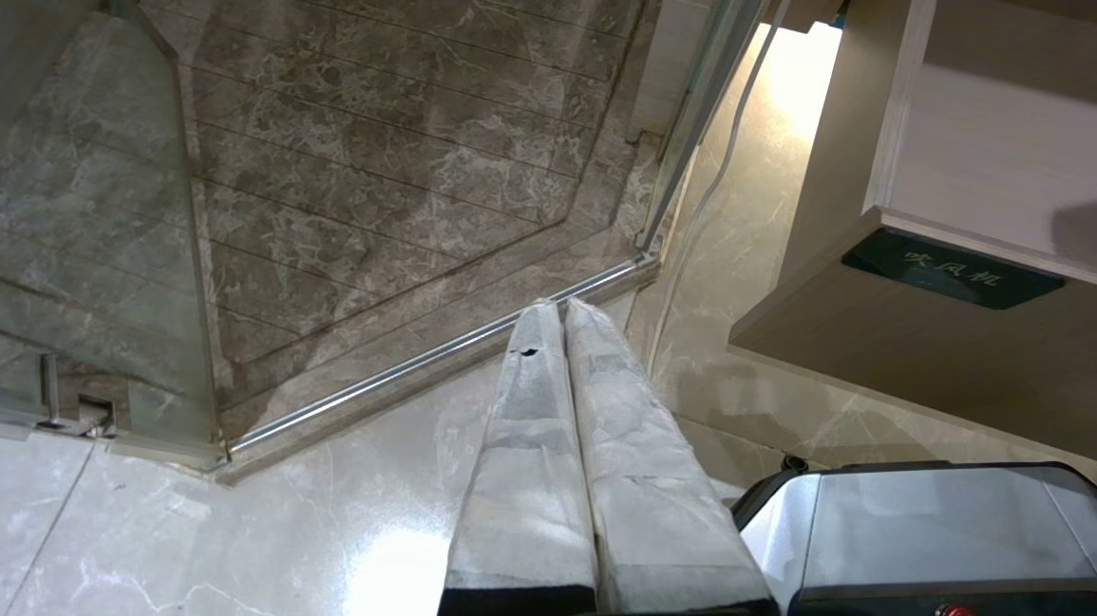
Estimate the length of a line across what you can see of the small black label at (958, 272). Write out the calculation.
Actual size ≈ 9.3 cm
Opposite edges: (856, 243), (1040, 296)
Apparent size = √((1040 - 856)² + (296 - 243)²) = 191 px
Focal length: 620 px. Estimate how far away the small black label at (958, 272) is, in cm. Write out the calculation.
Distance = focal length × actual size / apparent size = 620 × 9.3 / 191 = 30.2 cm
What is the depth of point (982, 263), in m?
0.29
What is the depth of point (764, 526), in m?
0.45
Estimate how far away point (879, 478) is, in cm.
44.5
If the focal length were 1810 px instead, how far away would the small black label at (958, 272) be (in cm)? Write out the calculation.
Distance = focal length × actual size / apparent size = 1810 × 9.3 / 191 = 88.1 cm
